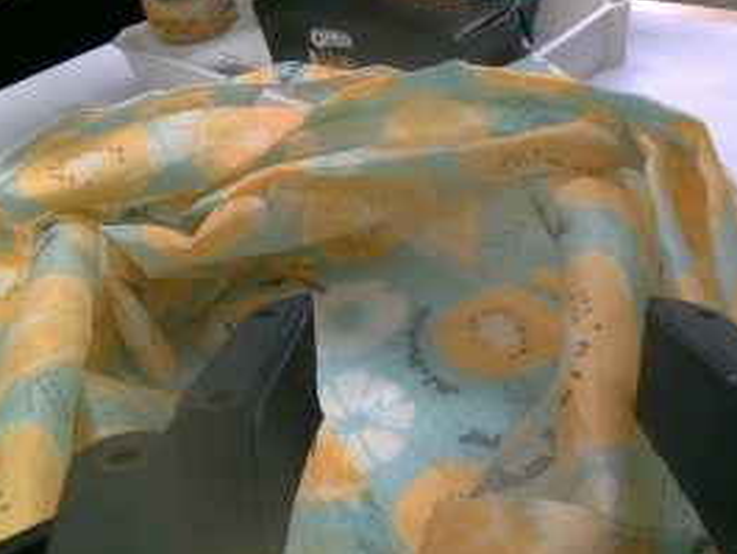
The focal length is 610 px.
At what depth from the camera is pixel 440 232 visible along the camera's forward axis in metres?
0.210

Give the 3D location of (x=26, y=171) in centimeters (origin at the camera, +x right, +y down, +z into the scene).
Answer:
(-11.7, -3.6, 22.1)

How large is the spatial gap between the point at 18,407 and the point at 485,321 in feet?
0.457

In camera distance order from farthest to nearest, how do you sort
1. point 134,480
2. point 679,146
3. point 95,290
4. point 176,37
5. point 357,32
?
point 176,37
point 357,32
point 95,290
point 679,146
point 134,480

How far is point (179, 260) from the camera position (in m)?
0.208

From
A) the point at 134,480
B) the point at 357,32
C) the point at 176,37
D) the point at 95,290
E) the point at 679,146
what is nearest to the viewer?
the point at 134,480

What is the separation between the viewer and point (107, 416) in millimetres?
166

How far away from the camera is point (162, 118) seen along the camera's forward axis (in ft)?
0.746

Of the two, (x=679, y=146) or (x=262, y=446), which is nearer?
(x=262, y=446)

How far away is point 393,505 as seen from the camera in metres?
0.180

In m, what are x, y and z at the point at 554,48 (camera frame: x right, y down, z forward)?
(0.099, -0.121, 0.317)

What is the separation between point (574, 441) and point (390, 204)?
124mm

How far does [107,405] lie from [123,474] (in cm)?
11.2

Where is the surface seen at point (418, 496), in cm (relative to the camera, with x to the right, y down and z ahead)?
(1.5, 6.7, 18.1)

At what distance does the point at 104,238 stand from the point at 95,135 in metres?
0.042

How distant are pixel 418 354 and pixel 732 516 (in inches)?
5.74

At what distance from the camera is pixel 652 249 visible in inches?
5.78

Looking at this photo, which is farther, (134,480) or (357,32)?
(357,32)

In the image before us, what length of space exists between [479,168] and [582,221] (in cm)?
4.1

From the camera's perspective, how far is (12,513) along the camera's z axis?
107 mm

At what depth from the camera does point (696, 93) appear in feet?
1.059

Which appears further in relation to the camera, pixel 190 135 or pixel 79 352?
pixel 190 135

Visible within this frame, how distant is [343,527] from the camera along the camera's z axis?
6.92 inches
